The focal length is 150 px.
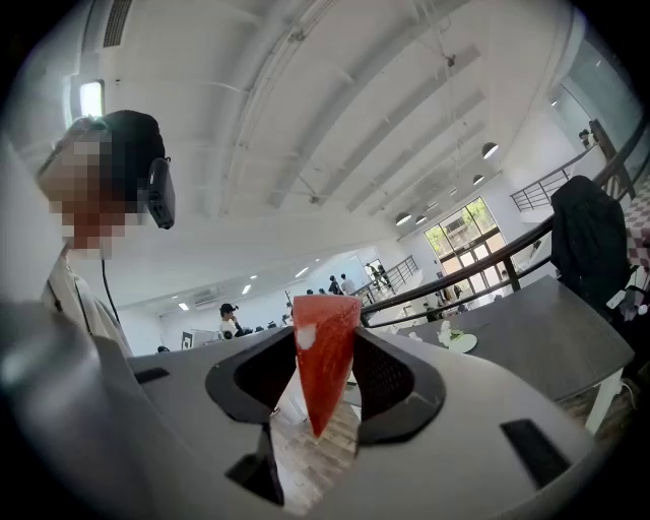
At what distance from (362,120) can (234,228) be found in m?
3.310

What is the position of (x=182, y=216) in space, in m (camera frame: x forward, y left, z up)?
(2.235, 2.623, 0.823)

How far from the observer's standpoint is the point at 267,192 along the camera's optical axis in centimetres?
309.1

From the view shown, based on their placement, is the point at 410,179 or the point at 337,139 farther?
the point at 410,179

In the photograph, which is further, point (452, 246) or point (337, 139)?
point (452, 246)

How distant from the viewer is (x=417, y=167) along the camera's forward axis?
14.354 feet

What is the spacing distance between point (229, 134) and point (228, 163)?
0.438 meters

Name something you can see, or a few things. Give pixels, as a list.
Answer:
- watermelon (326,355)

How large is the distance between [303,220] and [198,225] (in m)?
2.486

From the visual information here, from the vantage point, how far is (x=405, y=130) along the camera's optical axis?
285.6 cm

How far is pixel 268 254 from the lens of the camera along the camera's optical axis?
10.089ft

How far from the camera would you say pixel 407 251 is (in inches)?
323.35

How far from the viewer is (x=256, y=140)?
189.6 centimetres

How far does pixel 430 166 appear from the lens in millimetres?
4374

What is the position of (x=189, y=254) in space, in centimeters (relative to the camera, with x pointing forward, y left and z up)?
(215.0, 227.4, 11.1)

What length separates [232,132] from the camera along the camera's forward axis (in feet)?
4.695

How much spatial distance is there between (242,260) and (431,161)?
21.554 feet

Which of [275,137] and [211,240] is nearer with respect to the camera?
[275,137]
